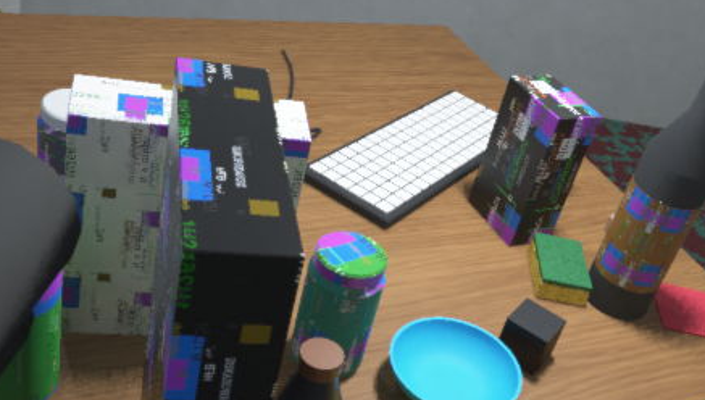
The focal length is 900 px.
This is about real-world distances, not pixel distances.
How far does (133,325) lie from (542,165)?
17.99 inches

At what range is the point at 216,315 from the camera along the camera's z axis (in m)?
0.411

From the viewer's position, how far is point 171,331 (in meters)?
0.416

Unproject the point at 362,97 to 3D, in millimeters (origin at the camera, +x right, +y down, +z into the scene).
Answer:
(14, -141, 1251)

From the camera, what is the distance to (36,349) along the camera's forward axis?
26.07 inches

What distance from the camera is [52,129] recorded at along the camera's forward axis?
0.834 metres

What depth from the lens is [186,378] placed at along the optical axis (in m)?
0.431

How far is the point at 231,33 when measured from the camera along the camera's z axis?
1328mm

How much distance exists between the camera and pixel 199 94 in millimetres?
500

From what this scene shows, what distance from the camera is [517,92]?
0.984 m

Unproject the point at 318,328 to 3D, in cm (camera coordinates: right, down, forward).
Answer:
(-2.8, 10.8, 75.4)
